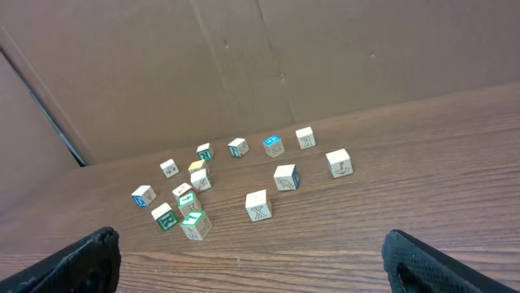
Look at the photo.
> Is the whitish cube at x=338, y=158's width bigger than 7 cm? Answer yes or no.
No
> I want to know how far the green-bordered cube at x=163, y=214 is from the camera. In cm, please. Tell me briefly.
Looks like 42.5 cm.
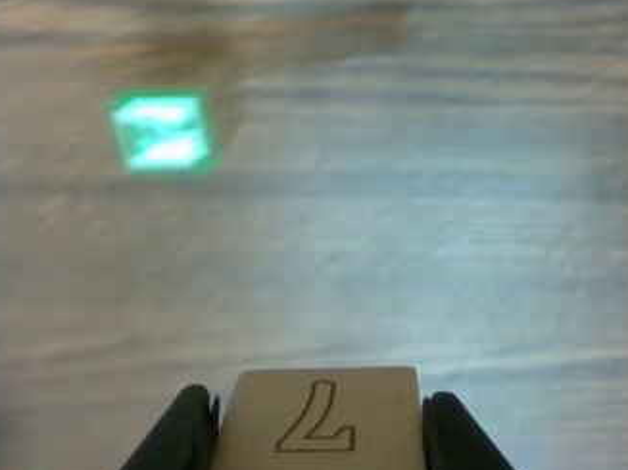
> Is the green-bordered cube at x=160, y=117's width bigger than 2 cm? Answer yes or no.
Yes
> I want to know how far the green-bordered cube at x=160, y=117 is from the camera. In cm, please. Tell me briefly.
Looks like 19.4 cm.
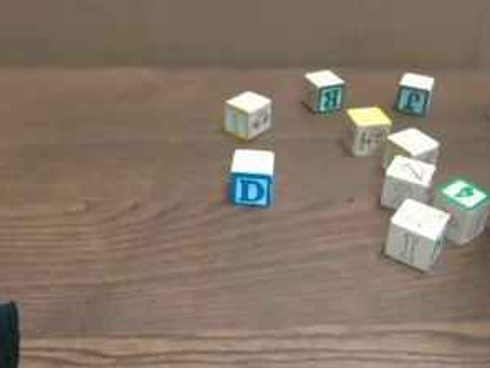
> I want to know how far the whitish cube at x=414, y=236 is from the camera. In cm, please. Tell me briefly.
Looks like 33.6 cm.
